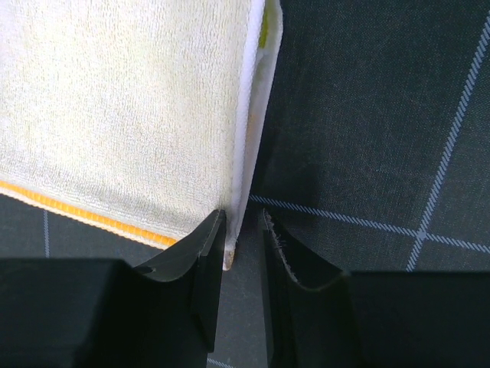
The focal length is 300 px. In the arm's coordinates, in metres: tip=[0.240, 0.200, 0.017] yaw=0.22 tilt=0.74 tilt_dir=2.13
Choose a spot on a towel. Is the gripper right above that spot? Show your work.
Towel: at (133, 100)
Going straight down, the gripper lands at: (240, 219)
Offset right in the image ≈ -0.053 m
Offset up in the image ≈ 0.058 m
Image right, in the arm's axes = (cos(yaw), sin(yaw)) = (cos(0.22), sin(0.22)) = (0.976, 0.218)
Image up, in the arm's axes = (-sin(yaw), cos(yaw)) = (-0.218, 0.976)
Move = offset right × image right + offset up × image up = -0.053 × (0.976, 0.218) + 0.058 × (-0.218, 0.976) = (-0.064, 0.045) m
Target = tip + move = (0.240, 0.200) + (-0.064, 0.045) = (0.176, 0.245) m
Length of the move = √((-0.064)² + 0.045²) = 0.078 m
Lined up (within 0.02 m)? 0.078 ≥ 0.02, so no
